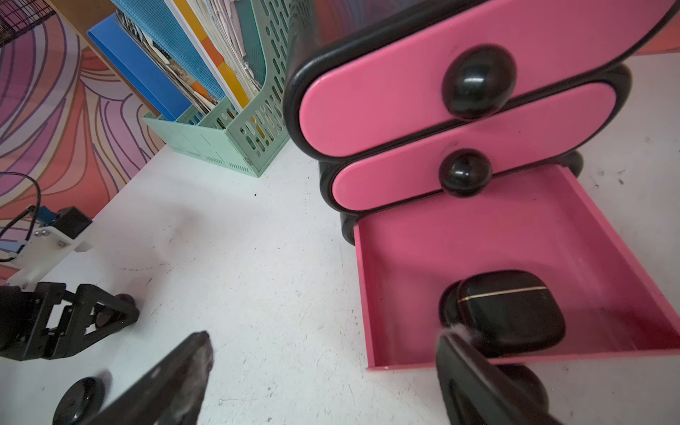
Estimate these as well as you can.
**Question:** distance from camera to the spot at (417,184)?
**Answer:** About 182 mm.

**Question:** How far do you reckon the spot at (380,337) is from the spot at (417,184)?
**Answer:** roughly 120 mm

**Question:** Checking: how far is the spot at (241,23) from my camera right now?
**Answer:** Somewhere near 327 mm.

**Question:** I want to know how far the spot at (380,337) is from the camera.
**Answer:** The spot at (380,337) sits about 198 mm away.

